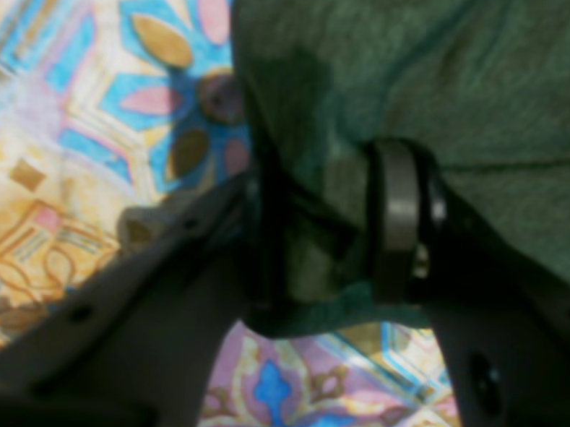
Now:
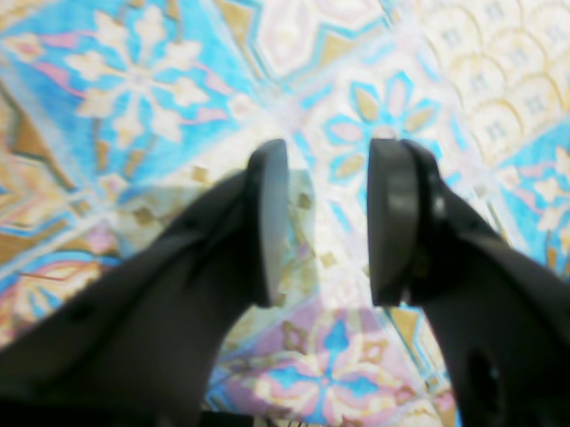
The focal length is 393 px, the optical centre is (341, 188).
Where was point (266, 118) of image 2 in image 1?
[4, 125]
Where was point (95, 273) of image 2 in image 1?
out of view
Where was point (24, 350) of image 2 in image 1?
on the gripper
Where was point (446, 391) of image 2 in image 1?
[449, 396]
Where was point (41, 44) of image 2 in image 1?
out of view
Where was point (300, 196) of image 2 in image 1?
[129, 225]
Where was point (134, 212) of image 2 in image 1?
out of view
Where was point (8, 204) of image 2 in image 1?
out of view
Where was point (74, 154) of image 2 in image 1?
out of view
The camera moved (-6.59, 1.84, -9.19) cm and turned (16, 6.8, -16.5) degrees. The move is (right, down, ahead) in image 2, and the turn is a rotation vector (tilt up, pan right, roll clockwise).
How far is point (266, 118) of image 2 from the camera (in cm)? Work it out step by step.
Match in image 1: (4, 125)
Lens distortion: small
Corrected for the turn = (4, 125) rotated by (-16, -6.8, 16.5) degrees = (-49, 126)
Parallax in x = -49 - 266 = -315 px
Pixels from centre = -49 - 341 = -390 px
Depth = (focal length · move right - pixels from centre · move ahead) / parallax = (393 · (-6.59) - (-390) · (-9.19)) / (-315) = (-2589.87 - 3584.1) / (-315) = -6173.97 / (-315) = 19.6 cm
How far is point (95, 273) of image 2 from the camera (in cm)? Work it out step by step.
Match in image 1: out of view, so can't triangulate
Depth ≈ 18.8 cm
